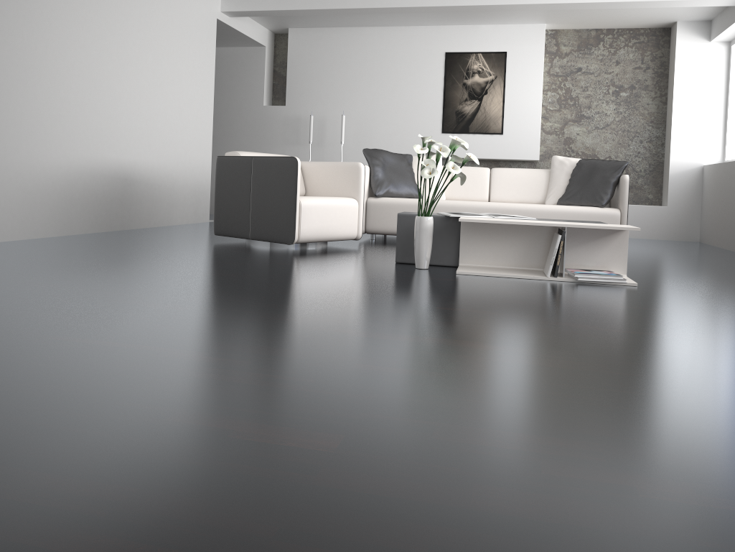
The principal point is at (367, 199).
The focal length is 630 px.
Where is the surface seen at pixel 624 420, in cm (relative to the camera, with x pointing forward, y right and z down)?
(135, 55, 47)

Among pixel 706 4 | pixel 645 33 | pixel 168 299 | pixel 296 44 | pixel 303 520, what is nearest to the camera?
pixel 303 520

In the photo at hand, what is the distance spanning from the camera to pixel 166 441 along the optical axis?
3.76 ft

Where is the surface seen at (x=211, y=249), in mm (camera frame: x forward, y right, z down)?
(4296, -1061, 337)

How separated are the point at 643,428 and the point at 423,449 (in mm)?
497

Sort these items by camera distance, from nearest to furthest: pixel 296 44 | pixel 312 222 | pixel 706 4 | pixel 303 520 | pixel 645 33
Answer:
pixel 303 520, pixel 312 222, pixel 706 4, pixel 645 33, pixel 296 44

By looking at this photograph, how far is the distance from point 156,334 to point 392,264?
2.12 m

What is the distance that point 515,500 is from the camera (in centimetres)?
98

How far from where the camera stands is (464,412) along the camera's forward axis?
4.48ft

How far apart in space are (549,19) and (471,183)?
8.67ft

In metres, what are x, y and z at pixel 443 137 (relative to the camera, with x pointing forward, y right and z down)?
(7.85, 0.94, -0.77)

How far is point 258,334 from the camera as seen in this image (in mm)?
1978

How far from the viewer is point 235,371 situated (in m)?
1.58

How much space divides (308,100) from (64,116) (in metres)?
3.86

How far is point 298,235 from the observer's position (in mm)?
4397

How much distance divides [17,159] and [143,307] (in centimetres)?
265

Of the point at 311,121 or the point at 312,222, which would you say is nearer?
the point at 312,222

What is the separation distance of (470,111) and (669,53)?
7.94 ft

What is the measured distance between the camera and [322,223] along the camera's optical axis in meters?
4.56

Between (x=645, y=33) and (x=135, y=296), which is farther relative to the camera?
(x=645, y=33)

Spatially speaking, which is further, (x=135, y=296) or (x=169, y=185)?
(x=169, y=185)

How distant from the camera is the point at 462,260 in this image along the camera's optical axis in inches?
152

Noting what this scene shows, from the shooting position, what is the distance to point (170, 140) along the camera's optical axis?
6.21 metres
